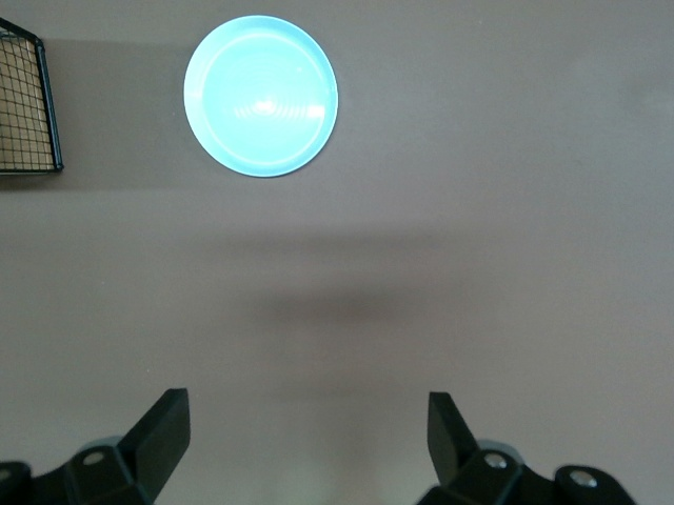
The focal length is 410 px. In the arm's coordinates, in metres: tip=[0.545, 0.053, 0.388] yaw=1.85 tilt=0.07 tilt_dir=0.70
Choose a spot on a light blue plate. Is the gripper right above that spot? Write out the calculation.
Light blue plate: at (260, 84)
Where the gripper would land: (320, 246)
Offset right in the image ≈ -0.068 m
Offset up in the image ≈ 0.206 m
Image right, in the arm's axes = (cos(yaw), sin(yaw)) = (cos(1.85), sin(1.85)) = (-0.276, 0.961)
Image up, in the arm's axes = (-sin(yaw), cos(yaw)) = (-0.961, -0.276)
Move = offset right × image right + offset up × image up = -0.068 × (-0.276, 0.961) + 0.206 × (-0.961, -0.276) = (-0.179, -0.122) m
New position = tip + move = (0.545, 0.053) + (-0.179, -0.122) = (0.366, -0.069) m
Length of the move = √((-0.179)² + (-0.122)²) = 0.217 m
Lined up (within 0.02 m)? 0.217 ≥ 0.02, so no
